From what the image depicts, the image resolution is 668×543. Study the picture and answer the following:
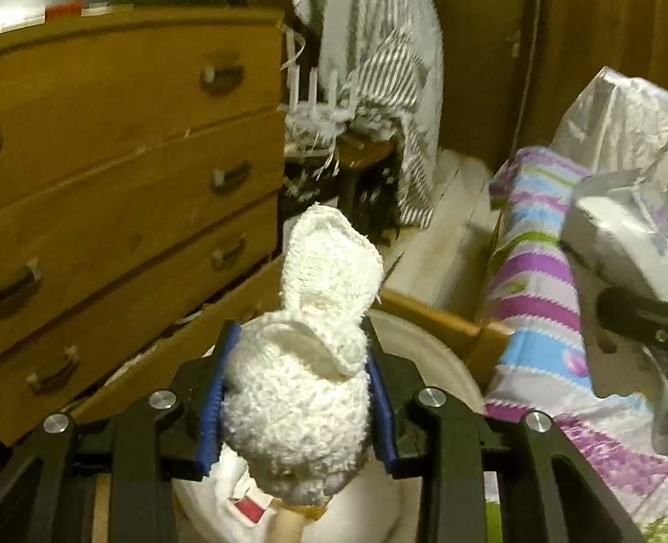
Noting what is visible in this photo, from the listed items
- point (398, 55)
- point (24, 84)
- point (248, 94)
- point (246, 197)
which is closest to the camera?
point (24, 84)

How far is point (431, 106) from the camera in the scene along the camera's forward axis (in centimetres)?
159.1

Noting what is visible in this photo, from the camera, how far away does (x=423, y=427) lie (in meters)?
0.075

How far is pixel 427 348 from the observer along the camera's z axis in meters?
0.324

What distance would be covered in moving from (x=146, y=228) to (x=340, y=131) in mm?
823

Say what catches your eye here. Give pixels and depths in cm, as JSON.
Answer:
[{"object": "white bin", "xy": [436, 373], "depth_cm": 31.5}, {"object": "white sock", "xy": [304, 385], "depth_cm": 8.5}, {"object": "striped bed", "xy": [560, 385], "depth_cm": 32.2}, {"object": "dresser", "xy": [71, 183], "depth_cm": 37.4}]

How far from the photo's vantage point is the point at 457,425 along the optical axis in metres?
0.070

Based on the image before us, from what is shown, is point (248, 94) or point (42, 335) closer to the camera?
point (42, 335)

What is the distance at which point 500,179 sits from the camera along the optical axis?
49.57 inches

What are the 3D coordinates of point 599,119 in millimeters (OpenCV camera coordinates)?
(1266, -664, 1240)

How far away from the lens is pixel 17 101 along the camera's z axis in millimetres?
261

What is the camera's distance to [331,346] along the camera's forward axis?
0.292 feet

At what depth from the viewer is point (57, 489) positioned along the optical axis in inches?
1.67

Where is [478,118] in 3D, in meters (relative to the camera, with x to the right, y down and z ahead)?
(1.086, -1.087, 2.339)

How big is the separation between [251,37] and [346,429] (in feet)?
2.228

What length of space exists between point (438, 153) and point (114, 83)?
2.444 metres

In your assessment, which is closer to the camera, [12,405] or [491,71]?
[12,405]

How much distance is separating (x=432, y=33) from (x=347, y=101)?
898 millimetres
